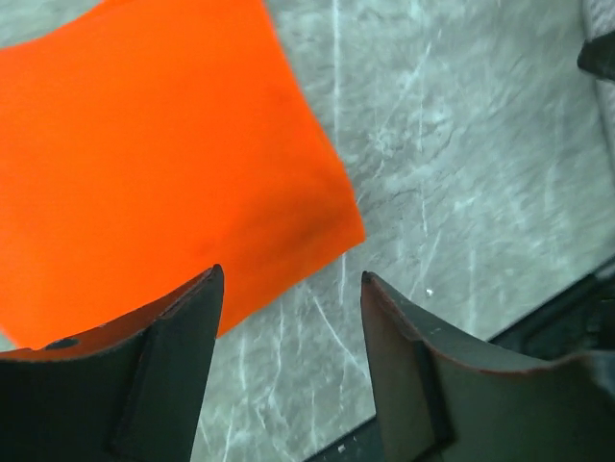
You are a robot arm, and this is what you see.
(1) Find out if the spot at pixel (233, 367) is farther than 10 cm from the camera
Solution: yes
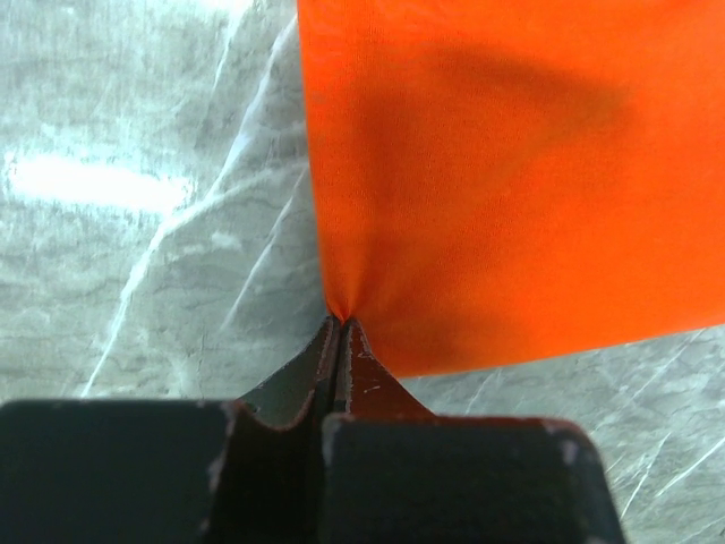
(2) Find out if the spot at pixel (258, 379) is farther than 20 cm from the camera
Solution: no
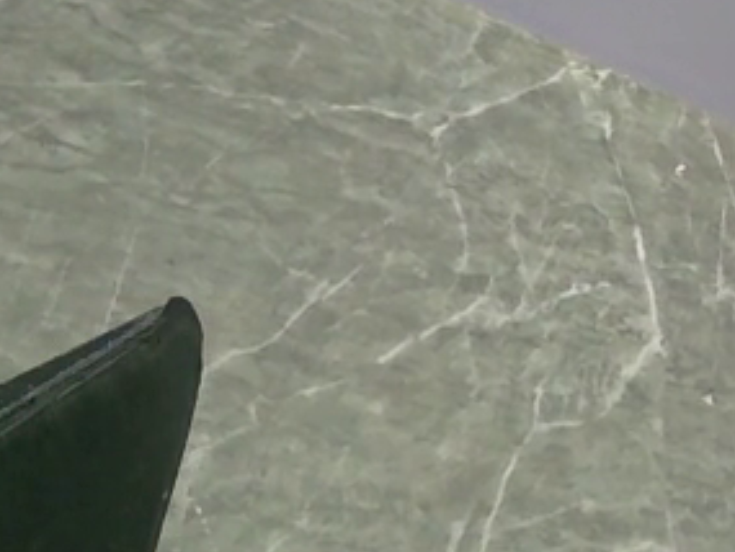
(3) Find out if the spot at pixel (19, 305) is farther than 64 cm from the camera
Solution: no
